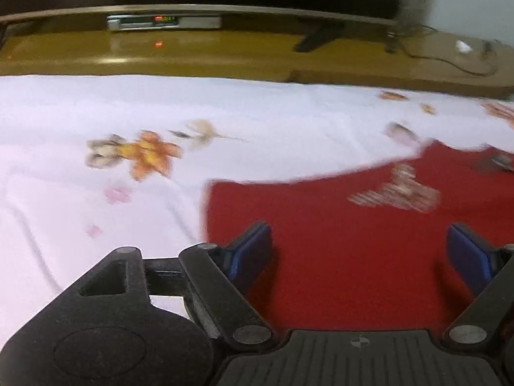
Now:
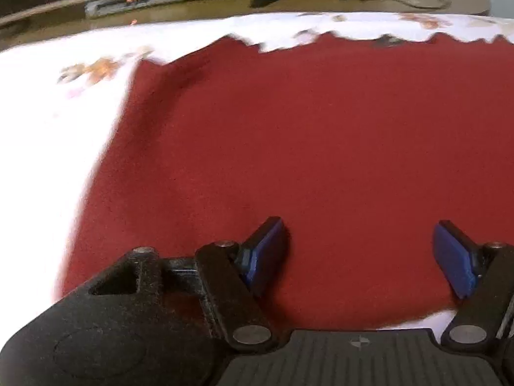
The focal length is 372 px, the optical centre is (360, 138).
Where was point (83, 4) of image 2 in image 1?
[106, 15]
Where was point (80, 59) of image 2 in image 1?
[115, 135]
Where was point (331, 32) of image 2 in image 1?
[443, 144]
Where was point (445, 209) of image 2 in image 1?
out of view
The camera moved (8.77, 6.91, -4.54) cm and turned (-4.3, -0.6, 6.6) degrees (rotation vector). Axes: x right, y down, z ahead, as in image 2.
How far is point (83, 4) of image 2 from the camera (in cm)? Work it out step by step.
In image 1: (106, 15)
Lens distortion: too large to triangulate
Depth ≈ 63.5 cm
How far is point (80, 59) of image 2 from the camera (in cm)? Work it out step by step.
In image 1: (115, 135)
Lens distortion: too large to triangulate
Depth ≈ 24.6 cm
